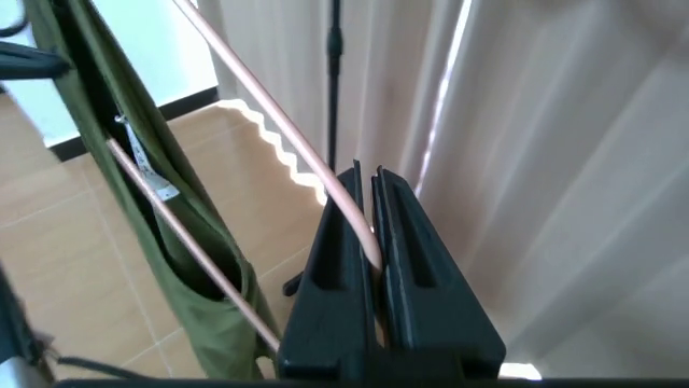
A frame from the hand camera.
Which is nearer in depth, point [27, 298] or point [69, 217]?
point [27, 298]
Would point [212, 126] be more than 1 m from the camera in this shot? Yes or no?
yes
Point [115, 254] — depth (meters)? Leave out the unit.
1.26
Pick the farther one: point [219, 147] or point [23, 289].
point [219, 147]
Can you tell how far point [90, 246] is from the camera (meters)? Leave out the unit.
1.28
